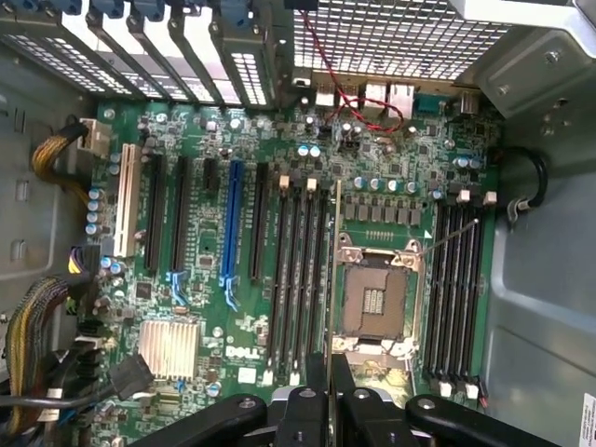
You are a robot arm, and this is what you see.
When the point at x=318, y=37 and the point at x=70, y=101 are compared by distance to the camera, the closer is the point at x=318, y=37.
The estimated depth of the CPU socket at x=378, y=298 from the camera is 29 cm.
The Euclidean distance from the CPU socket at x=378, y=298 to the point at x=209, y=355 measures 14 cm.
The camera depth at the point at x=291, y=88 is 28 cm.
